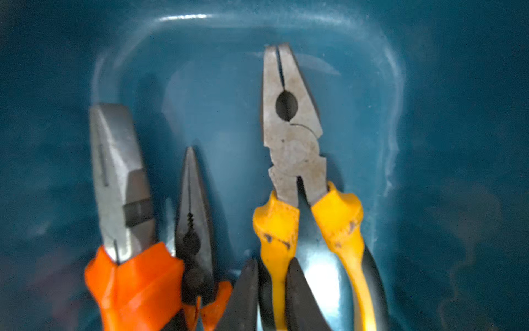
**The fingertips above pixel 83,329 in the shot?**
yes

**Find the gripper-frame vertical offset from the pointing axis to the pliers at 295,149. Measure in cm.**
up by 5.8 cm

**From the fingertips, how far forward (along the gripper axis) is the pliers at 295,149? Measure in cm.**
about 1.0 cm

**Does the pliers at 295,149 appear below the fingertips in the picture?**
no

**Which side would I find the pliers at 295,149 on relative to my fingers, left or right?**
right

